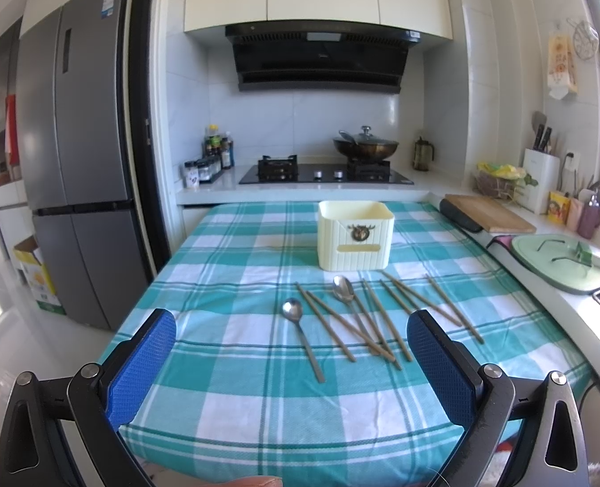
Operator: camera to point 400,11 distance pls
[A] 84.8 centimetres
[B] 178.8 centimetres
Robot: [A]
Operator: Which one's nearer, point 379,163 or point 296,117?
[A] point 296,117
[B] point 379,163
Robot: [B]
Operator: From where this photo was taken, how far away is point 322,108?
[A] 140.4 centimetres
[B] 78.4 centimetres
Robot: [A]
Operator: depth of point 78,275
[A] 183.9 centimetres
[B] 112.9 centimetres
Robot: [B]
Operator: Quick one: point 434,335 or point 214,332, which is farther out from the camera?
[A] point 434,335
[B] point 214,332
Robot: [B]
